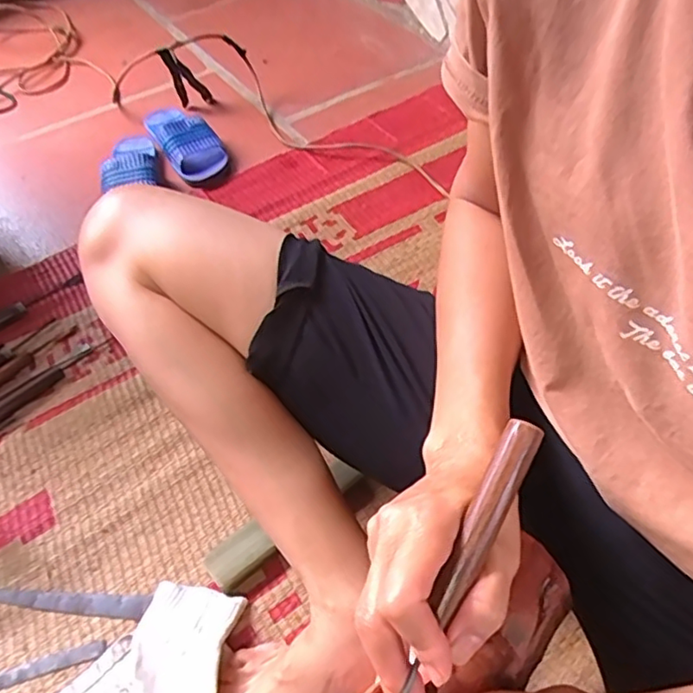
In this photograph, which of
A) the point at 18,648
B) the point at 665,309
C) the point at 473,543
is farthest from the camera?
the point at 18,648

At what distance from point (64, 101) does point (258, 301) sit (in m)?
0.981

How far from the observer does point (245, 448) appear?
1.527ft

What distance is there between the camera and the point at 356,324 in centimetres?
45.3

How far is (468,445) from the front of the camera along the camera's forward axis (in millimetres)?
344

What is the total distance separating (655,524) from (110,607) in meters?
0.481

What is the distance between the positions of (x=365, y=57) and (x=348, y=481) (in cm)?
97.2

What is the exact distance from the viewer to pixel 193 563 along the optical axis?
1.870 feet

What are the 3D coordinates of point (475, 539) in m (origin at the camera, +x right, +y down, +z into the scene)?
(0.061, 0.092, 0.279)

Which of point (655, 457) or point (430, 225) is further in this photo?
point (430, 225)

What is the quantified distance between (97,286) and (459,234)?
0.940 feet

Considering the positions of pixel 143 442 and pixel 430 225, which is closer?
pixel 143 442

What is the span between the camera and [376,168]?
0.972m

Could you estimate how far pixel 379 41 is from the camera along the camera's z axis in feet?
4.207

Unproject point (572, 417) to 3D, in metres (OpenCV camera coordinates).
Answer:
(0.121, 0.039, 0.319)

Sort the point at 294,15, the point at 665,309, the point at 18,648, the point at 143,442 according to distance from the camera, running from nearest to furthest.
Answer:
the point at 665,309
the point at 18,648
the point at 143,442
the point at 294,15

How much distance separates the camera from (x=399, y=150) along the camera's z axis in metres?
1.005

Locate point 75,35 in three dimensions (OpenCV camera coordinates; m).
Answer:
(-0.592, -0.676, 1.341)

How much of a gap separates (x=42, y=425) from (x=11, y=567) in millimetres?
162

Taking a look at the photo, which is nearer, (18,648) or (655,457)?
(655,457)

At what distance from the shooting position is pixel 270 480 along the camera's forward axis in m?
0.464

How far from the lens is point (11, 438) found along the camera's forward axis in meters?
0.669

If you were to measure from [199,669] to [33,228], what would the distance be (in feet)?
2.328
